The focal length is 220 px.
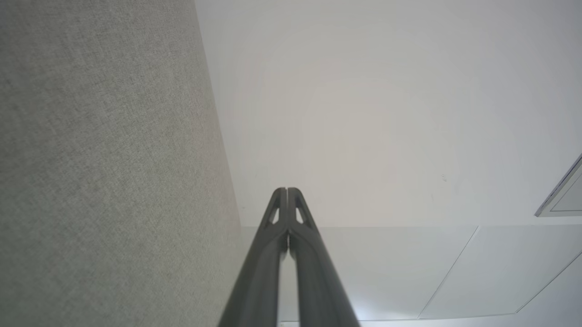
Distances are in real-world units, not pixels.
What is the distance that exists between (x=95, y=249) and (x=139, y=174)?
0.07m

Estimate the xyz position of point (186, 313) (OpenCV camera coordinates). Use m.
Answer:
(-0.119, 0.180, 0.248)

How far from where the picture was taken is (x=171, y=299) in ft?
0.73

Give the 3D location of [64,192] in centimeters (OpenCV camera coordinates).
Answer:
(-13.6, 2.2, 12.8)

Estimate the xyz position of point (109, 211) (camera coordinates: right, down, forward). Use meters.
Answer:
(-0.131, 0.040, 0.158)

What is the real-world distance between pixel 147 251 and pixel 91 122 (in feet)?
0.39

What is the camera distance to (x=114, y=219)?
0.16 meters

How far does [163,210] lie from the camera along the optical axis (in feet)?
0.71

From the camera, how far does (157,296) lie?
20.3 cm

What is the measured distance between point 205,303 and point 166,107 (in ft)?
0.84

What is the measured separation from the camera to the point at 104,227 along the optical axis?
6.04 inches

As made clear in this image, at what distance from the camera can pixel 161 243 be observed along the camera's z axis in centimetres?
21.3

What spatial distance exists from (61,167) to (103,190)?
33mm

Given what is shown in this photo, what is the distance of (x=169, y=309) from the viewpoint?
22.0 cm

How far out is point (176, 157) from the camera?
24.3 cm

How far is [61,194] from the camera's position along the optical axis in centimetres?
12.6
